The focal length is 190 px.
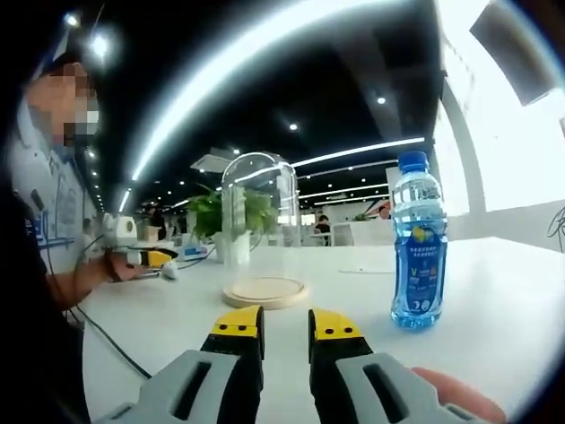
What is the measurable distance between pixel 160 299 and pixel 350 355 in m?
0.361

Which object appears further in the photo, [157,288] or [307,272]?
[307,272]

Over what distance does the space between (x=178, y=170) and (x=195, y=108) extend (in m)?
2.343

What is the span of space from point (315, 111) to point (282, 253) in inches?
121.86

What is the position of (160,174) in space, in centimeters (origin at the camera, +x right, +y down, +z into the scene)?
(-333.8, -105.2, 439.9)

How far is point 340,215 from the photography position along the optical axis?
5.313 metres

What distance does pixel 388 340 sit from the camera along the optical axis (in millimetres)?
142

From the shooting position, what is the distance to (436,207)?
0.494 feet

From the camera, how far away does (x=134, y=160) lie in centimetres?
336.2

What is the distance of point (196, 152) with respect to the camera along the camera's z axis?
3810mm

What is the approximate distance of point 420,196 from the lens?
15.8cm

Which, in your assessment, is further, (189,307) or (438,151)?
(438,151)

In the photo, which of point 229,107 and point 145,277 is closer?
point 145,277

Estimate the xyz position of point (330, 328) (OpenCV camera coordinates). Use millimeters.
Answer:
(22, 55, 76)

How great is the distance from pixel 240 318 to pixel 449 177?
3800mm

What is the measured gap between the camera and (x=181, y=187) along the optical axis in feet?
17.044

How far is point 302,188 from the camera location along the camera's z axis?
5511 mm
